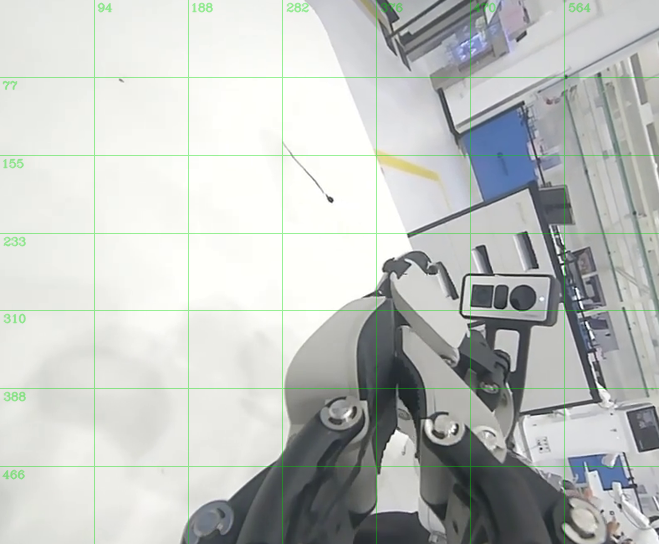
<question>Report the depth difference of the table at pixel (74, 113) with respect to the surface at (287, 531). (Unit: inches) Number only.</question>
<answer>7.3</answer>
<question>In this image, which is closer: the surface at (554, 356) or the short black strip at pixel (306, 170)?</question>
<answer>short black strip at pixel (306, 170)</answer>
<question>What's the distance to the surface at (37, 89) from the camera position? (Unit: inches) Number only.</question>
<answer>9.3</answer>
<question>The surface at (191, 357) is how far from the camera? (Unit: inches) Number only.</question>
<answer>9.9</answer>
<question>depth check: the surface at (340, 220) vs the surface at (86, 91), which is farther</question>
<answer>surface at (340, 220)</answer>
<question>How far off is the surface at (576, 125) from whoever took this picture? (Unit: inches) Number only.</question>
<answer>147.2</answer>
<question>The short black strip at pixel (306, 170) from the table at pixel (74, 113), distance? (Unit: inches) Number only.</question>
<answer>9.5</answer>
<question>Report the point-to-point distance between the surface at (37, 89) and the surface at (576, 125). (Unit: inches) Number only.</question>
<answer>180.7</answer>
